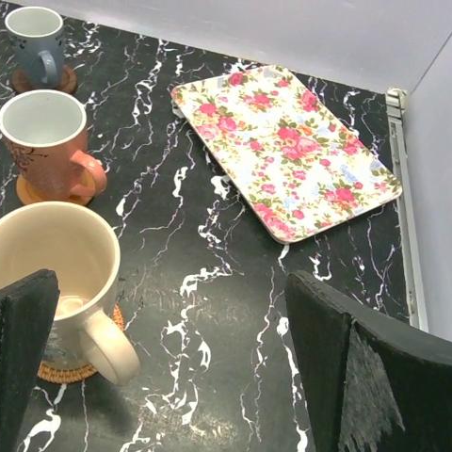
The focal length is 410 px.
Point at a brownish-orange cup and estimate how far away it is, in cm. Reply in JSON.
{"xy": [41, 117], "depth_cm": 41.8}
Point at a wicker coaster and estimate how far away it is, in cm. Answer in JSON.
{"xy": [50, 374], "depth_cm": 35.9}
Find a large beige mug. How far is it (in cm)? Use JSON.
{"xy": [53, 235], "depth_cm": 30.6}
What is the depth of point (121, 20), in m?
0.69
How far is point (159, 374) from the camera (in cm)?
37.9
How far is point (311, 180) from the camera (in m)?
0.54
